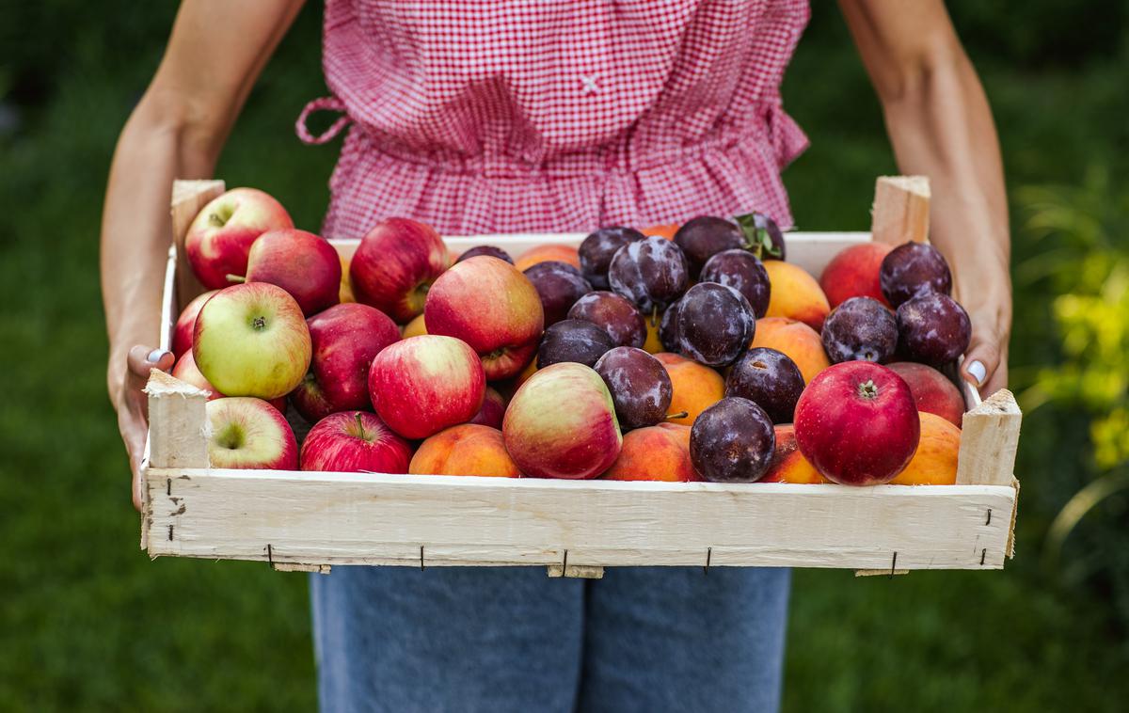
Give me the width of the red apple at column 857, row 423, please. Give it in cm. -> Around 7.1 cm
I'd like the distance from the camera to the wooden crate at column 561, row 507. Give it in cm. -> Around 100.7 cm
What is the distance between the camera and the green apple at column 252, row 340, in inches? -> Around 41.3 in
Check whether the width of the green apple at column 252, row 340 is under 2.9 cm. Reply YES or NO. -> NO
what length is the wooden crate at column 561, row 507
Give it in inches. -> Around 19.3 in
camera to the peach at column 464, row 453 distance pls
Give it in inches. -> Around 40.8 in
